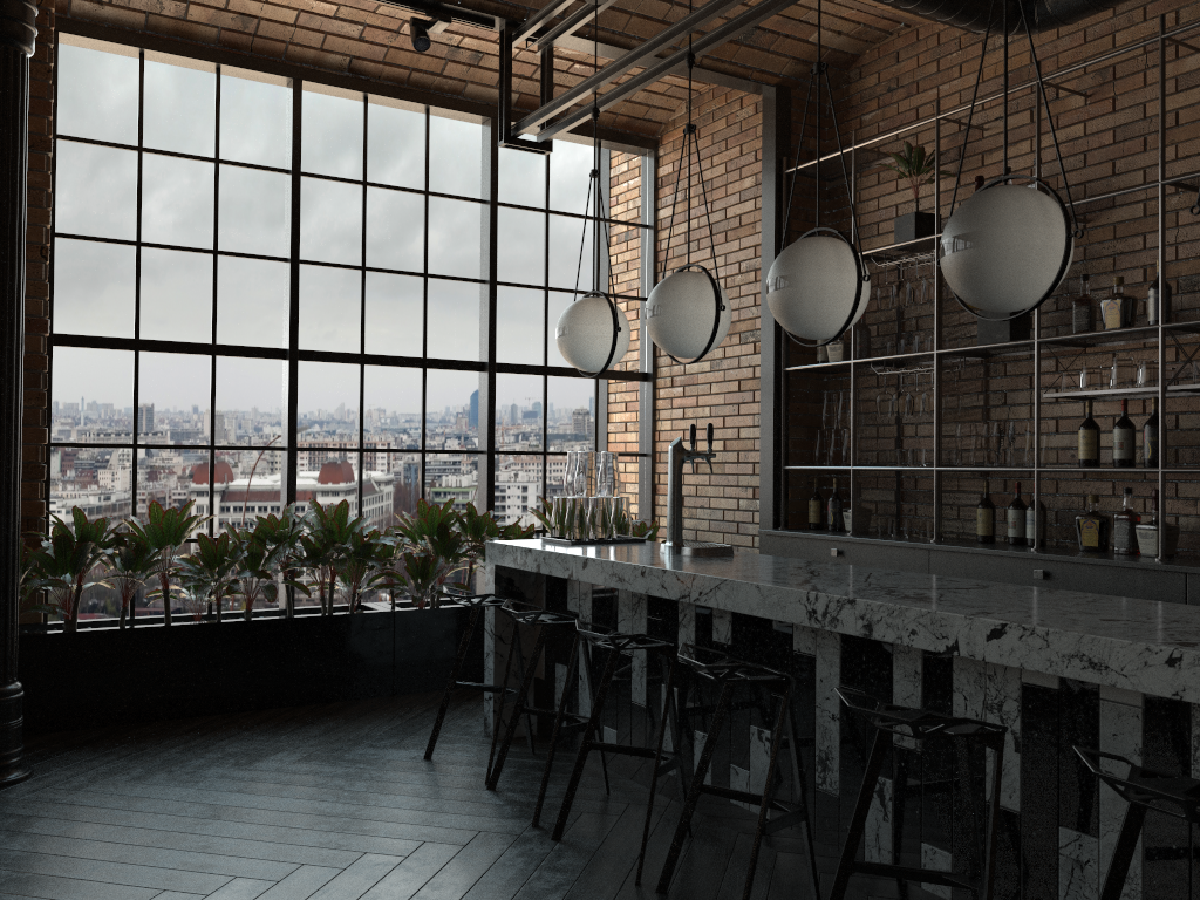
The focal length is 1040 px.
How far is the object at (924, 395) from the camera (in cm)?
544.9
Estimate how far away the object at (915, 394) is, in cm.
528.0
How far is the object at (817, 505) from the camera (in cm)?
603.0
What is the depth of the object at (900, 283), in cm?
537.4
